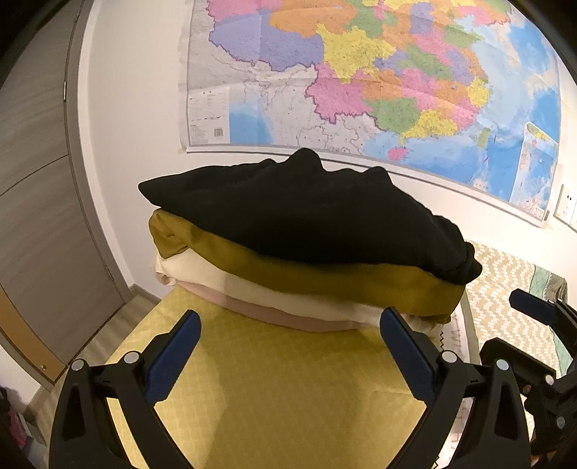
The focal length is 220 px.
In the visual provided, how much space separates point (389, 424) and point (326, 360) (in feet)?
0.351

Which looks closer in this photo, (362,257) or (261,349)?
(362,257)

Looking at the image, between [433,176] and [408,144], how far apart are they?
0.266 ft

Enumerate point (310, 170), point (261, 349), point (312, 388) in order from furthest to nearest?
1. point (310, 170)
2. point (261, 349)
3. point (312, 388)

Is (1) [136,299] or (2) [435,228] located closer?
(2) [435,228]

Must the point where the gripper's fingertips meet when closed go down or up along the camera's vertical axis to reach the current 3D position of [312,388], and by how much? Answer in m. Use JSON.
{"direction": "down", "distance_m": 0.113}

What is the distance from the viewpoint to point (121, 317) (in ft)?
3.404

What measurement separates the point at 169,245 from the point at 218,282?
113mm

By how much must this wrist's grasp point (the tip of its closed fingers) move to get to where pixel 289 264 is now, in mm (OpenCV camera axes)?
(1, -17, 91)

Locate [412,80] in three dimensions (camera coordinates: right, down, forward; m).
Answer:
(0.223, -0.302, 0.267)

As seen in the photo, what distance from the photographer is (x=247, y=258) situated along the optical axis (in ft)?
0.768

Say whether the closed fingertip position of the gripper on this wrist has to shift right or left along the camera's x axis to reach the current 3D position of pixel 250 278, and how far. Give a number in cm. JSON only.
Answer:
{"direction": "left", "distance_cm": 4.2}

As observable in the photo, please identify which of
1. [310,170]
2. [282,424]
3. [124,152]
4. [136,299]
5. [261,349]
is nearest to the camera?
[282,424]

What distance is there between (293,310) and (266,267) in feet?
0.189

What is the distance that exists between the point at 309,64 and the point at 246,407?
0.539 meters

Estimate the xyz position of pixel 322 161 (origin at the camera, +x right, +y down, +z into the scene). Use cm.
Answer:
(6.8, -17.5, 42.1)

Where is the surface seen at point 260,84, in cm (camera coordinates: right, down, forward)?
(-5.9, -34.4, 37.2)

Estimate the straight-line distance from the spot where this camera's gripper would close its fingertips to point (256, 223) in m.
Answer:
0.114

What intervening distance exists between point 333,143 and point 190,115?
0.375m

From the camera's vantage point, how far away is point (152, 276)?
1010 mm

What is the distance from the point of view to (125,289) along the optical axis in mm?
1122

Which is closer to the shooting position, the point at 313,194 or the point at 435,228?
the point at 435,228

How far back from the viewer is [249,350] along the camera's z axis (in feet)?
0.768

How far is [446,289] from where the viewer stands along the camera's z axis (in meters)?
0.198

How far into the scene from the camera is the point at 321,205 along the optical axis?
8.89 inches

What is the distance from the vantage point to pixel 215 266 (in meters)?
0.251

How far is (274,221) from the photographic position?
0.219 meters
